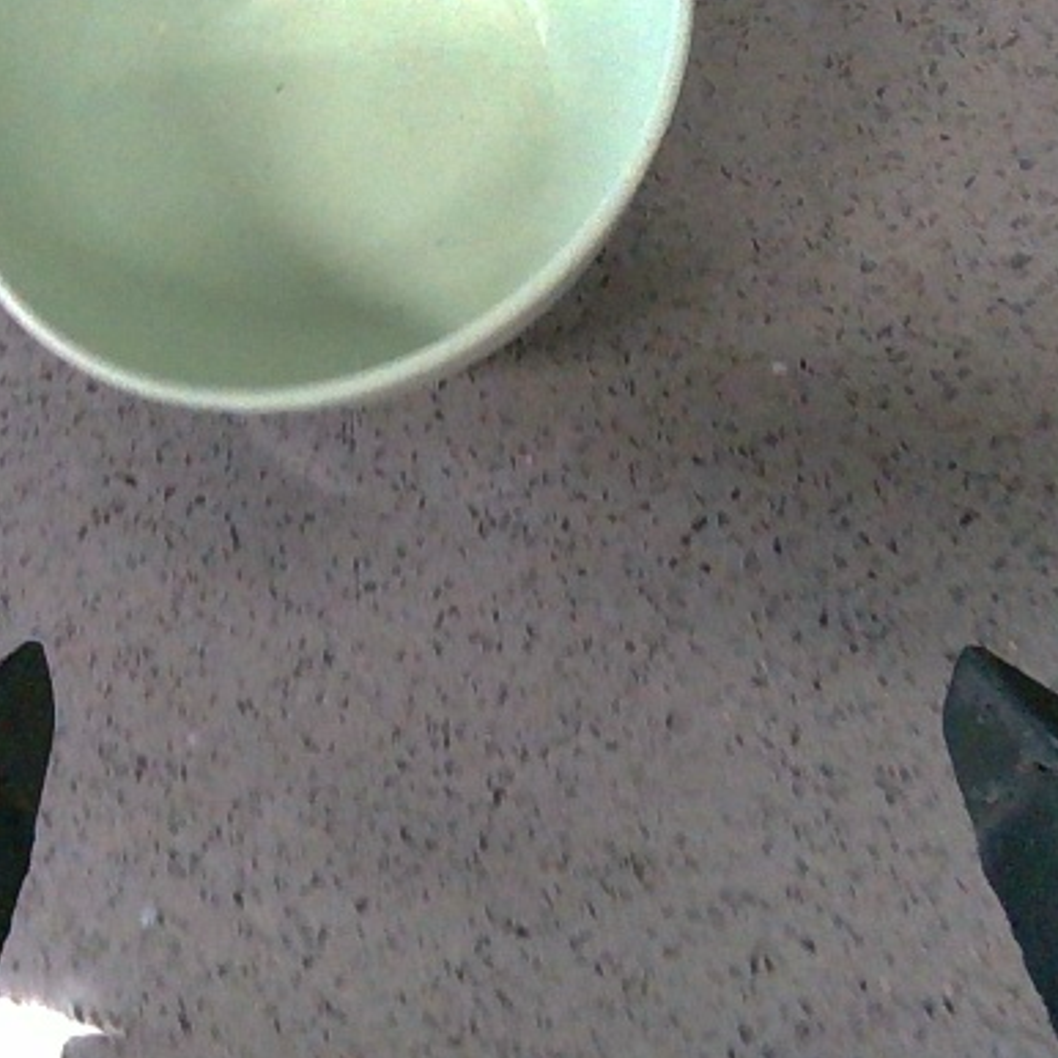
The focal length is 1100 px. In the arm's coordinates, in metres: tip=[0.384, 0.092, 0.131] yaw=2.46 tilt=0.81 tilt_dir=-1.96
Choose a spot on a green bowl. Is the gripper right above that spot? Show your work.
Green bowl: at (313, 56)
Spot straight below the gripper: (591, 686)
Gap right in the image ≈ -0.058 m
Gap up in the image ≈ 0.136 m
Image right, in the arm's axes = (cos(yaw), sin(yaw)) = (cos(2.46), sin(2.46)) = (-0.777, 0.630)
Image up, in the arm's axes = (-sin(yaw), cos(yaw)) = (-0.630, -0.777)
Move = gap right × image right + gap up × image up = -0.058 × (-0.777, 0.630) + 0.136 × (-0.630, -0.777) = (-0.041, -0.142) m
Goal = tip + move = (0.384, 0.092) + (-0.041, -0.142) = (0.343, -0.050) m
Length of the move = √((-0.041)² + (-0.142)²) = 0.148 m
Lined up (within 0.02 m)? 0.148 ≥ 0.02, so no
